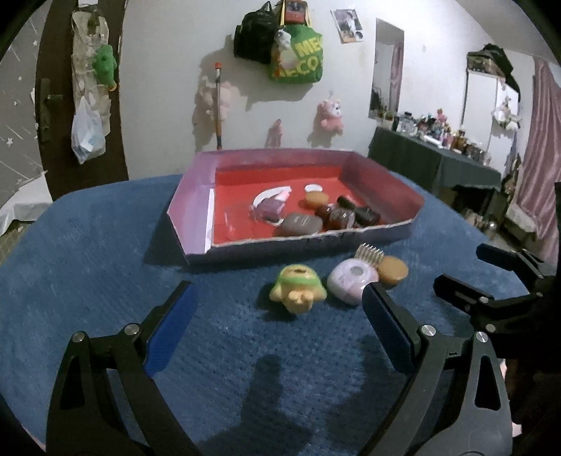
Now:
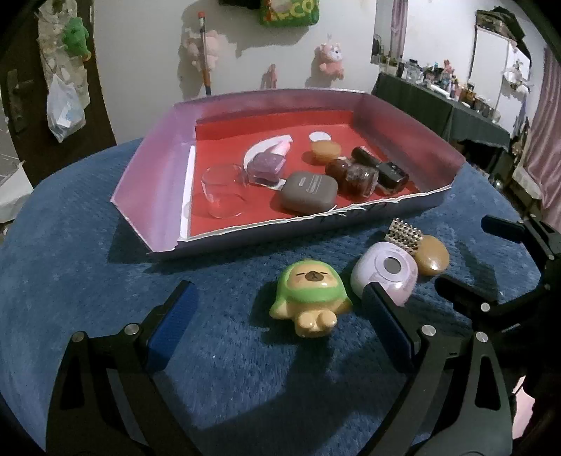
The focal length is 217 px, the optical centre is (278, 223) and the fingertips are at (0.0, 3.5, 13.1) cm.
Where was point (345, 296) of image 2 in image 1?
[320, 285]
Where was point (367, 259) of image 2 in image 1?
[338, 267]
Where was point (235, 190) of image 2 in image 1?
[246, 224]
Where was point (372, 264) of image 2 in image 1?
[341, 270]
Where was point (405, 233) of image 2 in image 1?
[369, 252]
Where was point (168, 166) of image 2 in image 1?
[192, 202]
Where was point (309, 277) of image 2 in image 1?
[297, 271]
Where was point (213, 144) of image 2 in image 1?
[229, 189]
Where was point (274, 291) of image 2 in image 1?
[272, 288]
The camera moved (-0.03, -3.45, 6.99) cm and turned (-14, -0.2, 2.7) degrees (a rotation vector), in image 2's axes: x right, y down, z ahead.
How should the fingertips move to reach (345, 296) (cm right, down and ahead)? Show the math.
In image 1: (320, 285)
Lens distortion: small
Corrected for the turn = (320, 285) rotated by (14, 0.2, -2.7) degrees = (321, 228)
Parallax in y = 228 - 296 = -68 px
Pixels from centre = 228 - 223 = 5 px
Depth = (focal length * move down - pixels from centre * move ahead) / parallax = (217 * (-3.45) - 5 * 6.99) / (-68) = (-748.65 - 34.95) / (-68) = -783.6 / (-68) = 11.5 cm
Right of the camera ~ 3.8 cm
Down from the camera ~ 4.1 cm
From the fingertips = (right, down, depth) - fingertips = (3.8, 4.1, 11.5) - (0.0, 3.5, 13.1) = (3.8, 0.6, -1.6) cm
Between the fingers? maybe
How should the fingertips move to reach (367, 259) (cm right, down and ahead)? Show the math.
In image 1: (338, 267)
Lens distortion: small
Corrected for the turn = (338, 267) rotated by (14, 0.2, -2.7) degrees = (338, 211)
Parallax in y = 211 - 259 = -48 px
Pixels from centre = 211 - 223 = -12 px
Depth = (focal length * move down - pixels from centre * move ahead) / parallax = (217 * (-3.45) - (-12) * 6.99) / (-48) = (-748.65 - (-83.88)) / (-48) = -664.77 / (-48) = 13.8 cm
Right of the camera ~ 6.1 cm
Down from the camera ~ 2.4 cm
From the fingertips = (right, down, depth) - fingertips = (6.1, 2.4, 13.8) - (0.0, 3.5, 13.1) = (6.1, -1.1, 0.7) cm
Between the fingers? no
